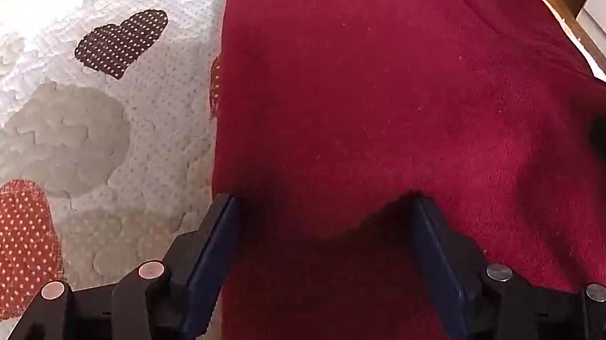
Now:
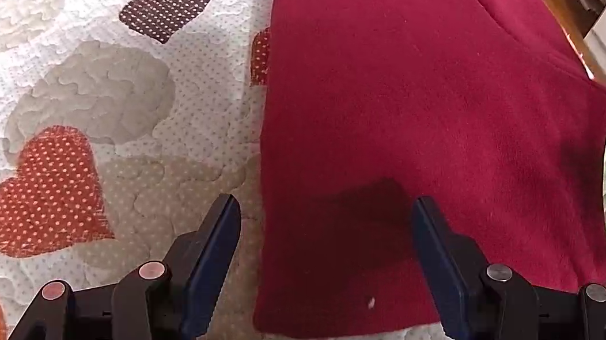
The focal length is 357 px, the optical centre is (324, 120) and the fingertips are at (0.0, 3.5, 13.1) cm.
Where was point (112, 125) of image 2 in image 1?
[67, 177]
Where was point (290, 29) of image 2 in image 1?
[242, 46]
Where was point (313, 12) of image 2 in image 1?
[268, 25]
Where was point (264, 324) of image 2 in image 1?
out of view
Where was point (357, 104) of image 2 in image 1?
[325, 121]
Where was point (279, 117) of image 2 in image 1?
[236, 146]
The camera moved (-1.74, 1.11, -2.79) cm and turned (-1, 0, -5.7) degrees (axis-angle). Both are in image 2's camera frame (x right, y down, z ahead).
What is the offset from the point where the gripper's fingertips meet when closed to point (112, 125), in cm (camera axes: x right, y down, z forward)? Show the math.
In image 1: (67, 177)
Lens distortion: too large to triangulate
Depth by eye ≈ 18.8 cm
Right of the camera ≈ -12.8 cm
Down from the camera ≈ 0.3 cm
From the fingertips = (right, down, depth) − fingertips = (-12.8, 0.3, 18.8) − (0.0, 3.5, 13.1) = (-12.8, -3.2, 5.7) cm
Would the fingertips close on that exact spot? no
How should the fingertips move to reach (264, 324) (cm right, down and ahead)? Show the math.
In image 1: out of view, so can't triangulate
Depth by eye ≈ 12.6 cm
Right of the camera ≈ -2.4 cm
Down from the camera ≈ 8.3 cm
From the fingertips = (right, down, depth) − fingertips = (-2.4, 8.3, 12.6) − (0.0, 3.5, 13.1) = (-2.4, 4.8, -0.5) cm
Would the fingertips close on that exact spot? no
